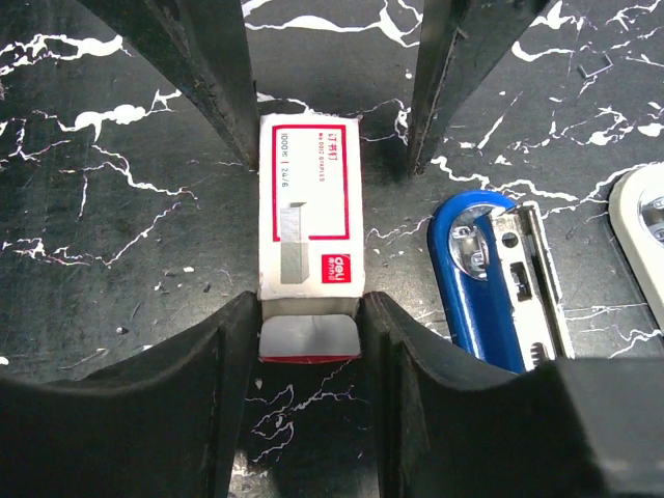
Estimate how far the spot at pixel <346, 434> lies from the spot at pixel <56, 18> in the physical scene.
[A] 10.3 cm
[B] 42.6 cm
[C] 20.9 cm
C

Tell me the distance between the camera and the spot at pixel <56, 18>.
[A] 17.4 cm
[B] 3.7 cm
[C] 1.7 cm
[D] 8.0 cm
A

Checking: how far is the spot at pixel <554, 22> from my camera right now?
[A] 8.2 cm
[B] 3.9 cm
[C] 17.4 cm
C

